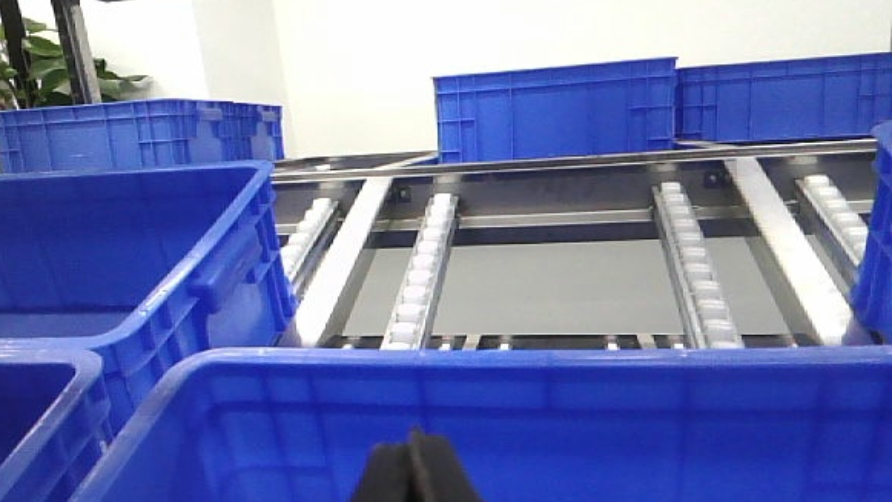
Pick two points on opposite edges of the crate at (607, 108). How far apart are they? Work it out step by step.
Physical size ≈ 37.1 cm
Opposite edges: (438, 119), (673, 103)
Apparent size = √((673 − 438)² + (119 − 103)²) = 236 px
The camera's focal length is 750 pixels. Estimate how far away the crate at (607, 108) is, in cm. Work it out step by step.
Distance from the camera = focal length × physical size ÷ apparent size = 750 × 37.1 ÷ 236 = 117.9 cm
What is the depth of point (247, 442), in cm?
45.3
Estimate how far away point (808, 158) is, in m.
0.882
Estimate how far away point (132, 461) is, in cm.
36.9
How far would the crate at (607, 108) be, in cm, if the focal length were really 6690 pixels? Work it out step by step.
Distance from the camera = focal length × physical size ÷ apparent size = 6690 × 37.1 ÷ 236 = 1051.7 cm
